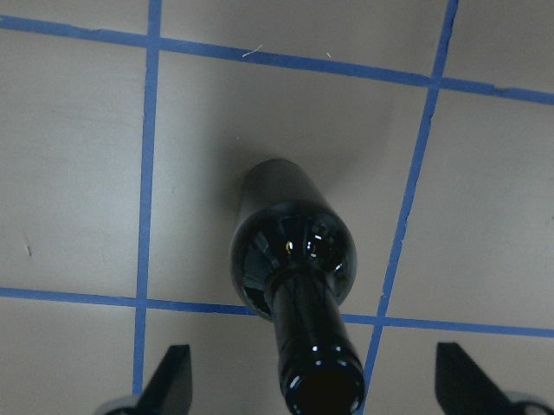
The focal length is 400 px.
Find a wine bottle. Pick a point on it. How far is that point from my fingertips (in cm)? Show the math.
Where the fingertips would meet: pixel (310, 352), depth ~ 16.0 cm
Wine bottle: pixel (293, 252), depth ~ 19.9 cm
Forward = object depth - fingertip depth = 19.9 - 16.0 = 3.9 cm
Right of the fingertips ~ -0.6 cm
Down from the fingertips ~ -3.5 cm
Distance = sqrt(forward**2 + right**2 + down**2) = sqrt(3.9**2 + (-0.6)**2 + (-3.5)**2) = 5.3 cm
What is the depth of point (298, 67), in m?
0.337
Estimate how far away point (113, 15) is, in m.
0.317
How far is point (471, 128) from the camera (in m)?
0.362
